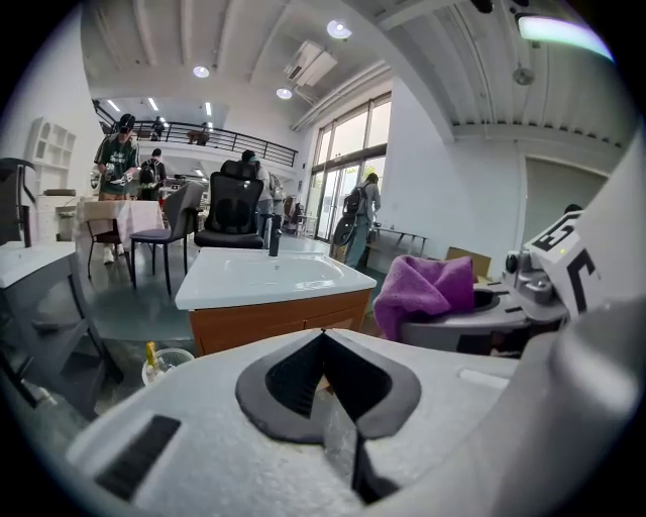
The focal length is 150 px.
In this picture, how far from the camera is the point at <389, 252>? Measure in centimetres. I'd say 240.4 centimetres.
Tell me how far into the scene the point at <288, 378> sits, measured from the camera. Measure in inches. It's 2.6 inches away.
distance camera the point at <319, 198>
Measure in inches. That's 190.5 inches.
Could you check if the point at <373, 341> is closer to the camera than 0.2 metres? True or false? True.
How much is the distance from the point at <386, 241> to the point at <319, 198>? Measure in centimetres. I get 314.1 centimetres.
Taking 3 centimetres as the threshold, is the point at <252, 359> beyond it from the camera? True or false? True.
